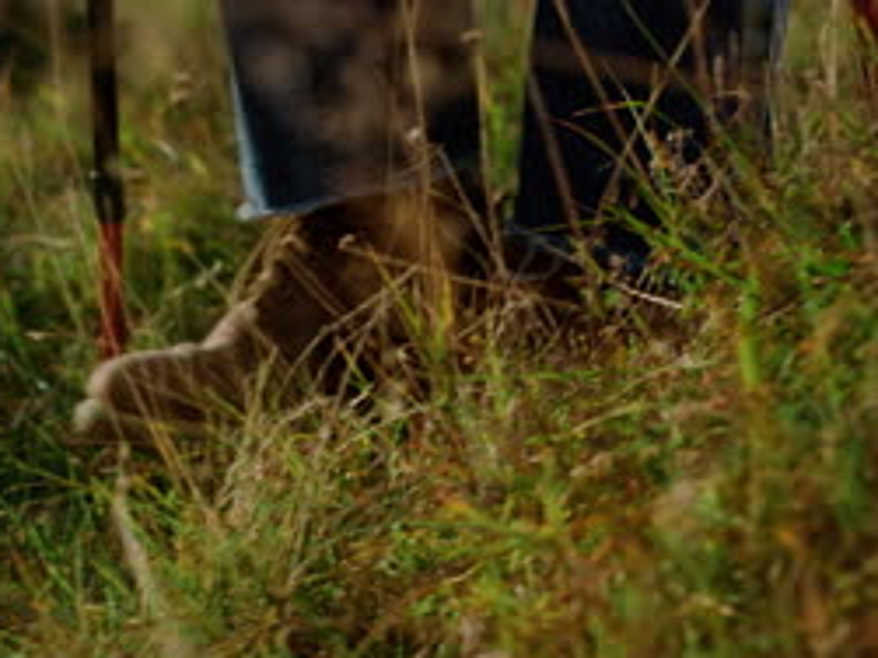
How much distance lies between the brown hiking boot seen at (292, 316) and the surface at (809, 481), point to point? Say it as you would aloud.
=> fifty-two centimetres
what's the real distance the surface at (617, 40) to the surface at (764, 453)
Say it as you would aloud.
=> forty centimetres
I need to know which of the surface at (809, 481) and the brown hiking boot seen at (292, 316) is farther from the camera.
=> the brown hiking boot seen at (292, 316)
